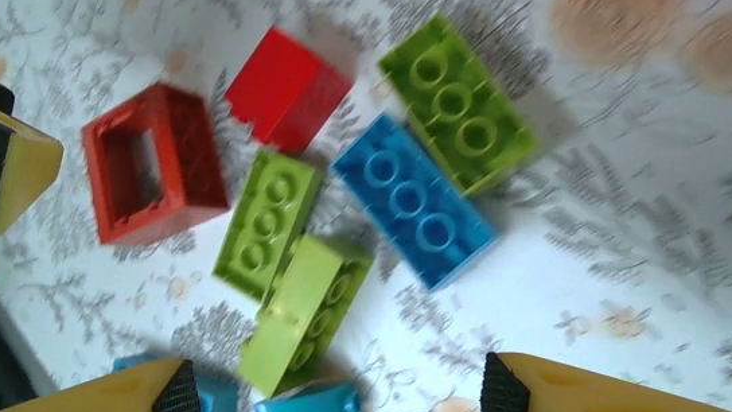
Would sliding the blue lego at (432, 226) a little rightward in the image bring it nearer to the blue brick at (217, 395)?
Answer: No.
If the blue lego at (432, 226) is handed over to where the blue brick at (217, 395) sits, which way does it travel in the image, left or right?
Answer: Left.
